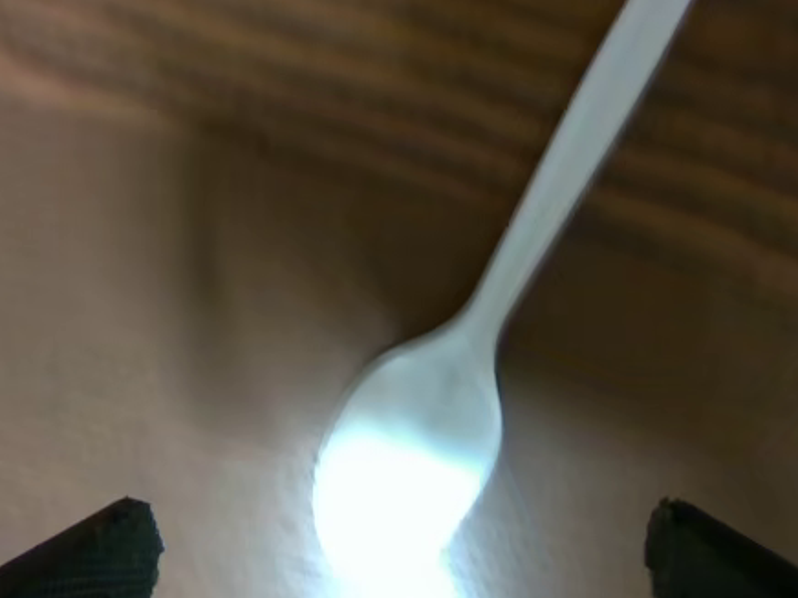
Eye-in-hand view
The lateral offset of the white spoon at (414, 441) from the gripper fingertips is 0.5 cm to the right.
Looking down the gripper's axis, the fingertips are behind the white spoon at (414, 441) by 4.4 cm.
